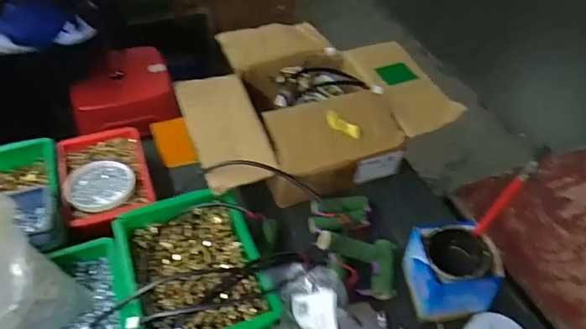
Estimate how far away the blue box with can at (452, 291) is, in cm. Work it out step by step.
Edge pixels: (403, 271), (504, 271)
Physical size ≈ 14.3 cm
Size in pixels = 504 - 403 = 101 px
Focal length ≈ 470 px
Distance = focal length * physical size / size in pixels = 470 * 14.3 / 101 = 66.5 cm
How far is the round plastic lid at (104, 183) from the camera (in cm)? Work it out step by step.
Edge pixels: (62, 186), (135, 186)
Physical size ≈ 11.8 cm
Size in pixels = 135 - 62 = 73 px
Distance = focal length * physical size / size in pixels = 470 * 11.8 / 73 = 76.0 cm
